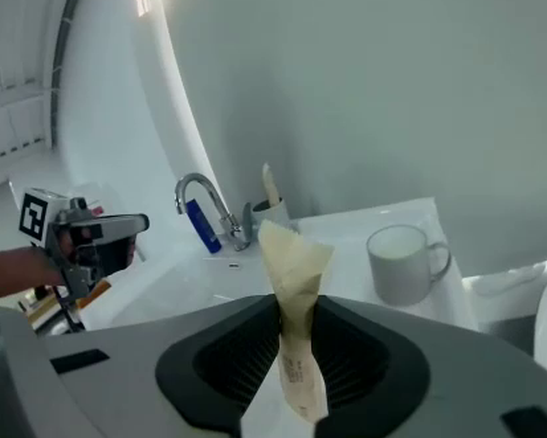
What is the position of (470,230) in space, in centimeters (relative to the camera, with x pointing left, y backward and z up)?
(-54.5, -40.5, -5.2)

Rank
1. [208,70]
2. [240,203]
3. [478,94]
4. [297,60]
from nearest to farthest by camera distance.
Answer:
[478,94], [297,60], [208,70], [240,203]

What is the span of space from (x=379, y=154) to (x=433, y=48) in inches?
11.71

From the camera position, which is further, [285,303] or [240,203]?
[240,203]

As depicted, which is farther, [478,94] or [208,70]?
[208,70]

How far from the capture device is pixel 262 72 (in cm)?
50.2

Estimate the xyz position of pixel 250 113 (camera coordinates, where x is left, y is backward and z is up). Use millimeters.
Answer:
(80, -590, 337)

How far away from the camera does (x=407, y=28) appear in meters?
0.269

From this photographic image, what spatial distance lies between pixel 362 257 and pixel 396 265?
154 millimetres

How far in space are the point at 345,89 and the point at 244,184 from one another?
18.86 inches

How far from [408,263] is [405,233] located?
0.050 metres

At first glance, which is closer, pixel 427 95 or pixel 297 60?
pixel 427 95

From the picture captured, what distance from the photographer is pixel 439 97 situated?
1.025 feet

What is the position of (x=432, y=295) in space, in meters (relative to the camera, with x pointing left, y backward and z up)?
(-0.219, -0.226, -0.117)

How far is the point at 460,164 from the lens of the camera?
354mm

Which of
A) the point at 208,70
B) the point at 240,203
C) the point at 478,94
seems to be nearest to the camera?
the point at 478,94

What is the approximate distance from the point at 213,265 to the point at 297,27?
0.719 metres

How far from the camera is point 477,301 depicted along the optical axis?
0.380 meters

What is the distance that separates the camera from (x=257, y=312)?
86 mm

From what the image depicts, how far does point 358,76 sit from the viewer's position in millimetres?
386

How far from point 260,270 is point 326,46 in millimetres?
593

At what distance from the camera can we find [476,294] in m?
0.395

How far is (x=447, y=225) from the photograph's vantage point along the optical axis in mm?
438
